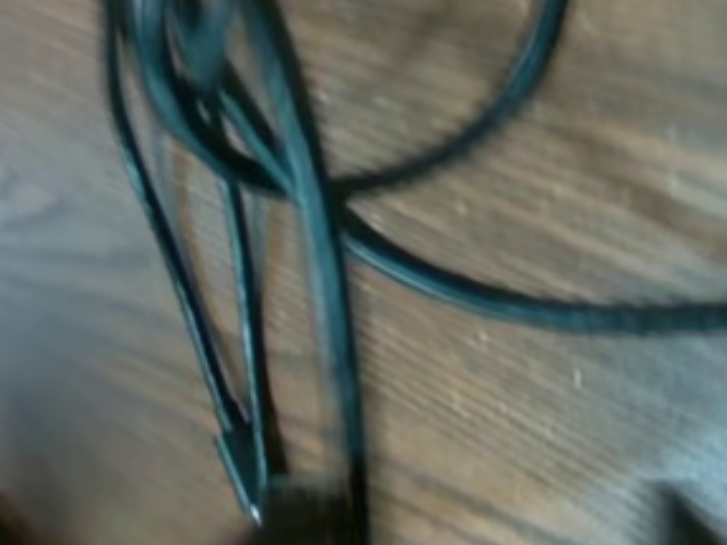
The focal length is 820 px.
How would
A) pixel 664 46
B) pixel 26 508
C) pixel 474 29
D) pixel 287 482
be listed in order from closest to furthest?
pixel 664 46 → pixel 474 29 → pixel 287 482 → pixel 26 508

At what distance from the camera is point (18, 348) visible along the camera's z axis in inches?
13.99

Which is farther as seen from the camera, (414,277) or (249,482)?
(249,482)

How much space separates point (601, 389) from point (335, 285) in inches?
2.72

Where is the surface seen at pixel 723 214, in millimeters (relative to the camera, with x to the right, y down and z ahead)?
(56, -9, 120)

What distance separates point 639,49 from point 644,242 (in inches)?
1.26

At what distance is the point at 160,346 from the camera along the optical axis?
268 mm

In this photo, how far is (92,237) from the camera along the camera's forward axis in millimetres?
278

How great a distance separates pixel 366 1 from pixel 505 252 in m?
0.057

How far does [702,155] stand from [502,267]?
0.157ft

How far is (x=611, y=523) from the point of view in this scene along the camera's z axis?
0.157 metres

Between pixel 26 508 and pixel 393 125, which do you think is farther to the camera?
pixel 26 508

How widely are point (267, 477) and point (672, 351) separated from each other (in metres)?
0.140

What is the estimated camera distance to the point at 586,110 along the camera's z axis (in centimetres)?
13.3

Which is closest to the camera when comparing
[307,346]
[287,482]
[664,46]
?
[664,46]

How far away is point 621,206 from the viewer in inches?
5.25

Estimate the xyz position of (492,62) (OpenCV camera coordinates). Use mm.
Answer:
(23, -38, 143)

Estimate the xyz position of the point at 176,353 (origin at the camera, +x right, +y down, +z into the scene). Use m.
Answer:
(-0.055, 0.024, 0.262)

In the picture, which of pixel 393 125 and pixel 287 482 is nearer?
pixel 393 125

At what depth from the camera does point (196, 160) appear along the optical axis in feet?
0.729

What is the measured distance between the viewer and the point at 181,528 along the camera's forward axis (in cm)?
29.8

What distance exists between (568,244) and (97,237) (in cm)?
17.8

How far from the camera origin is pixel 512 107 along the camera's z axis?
5.64 inches
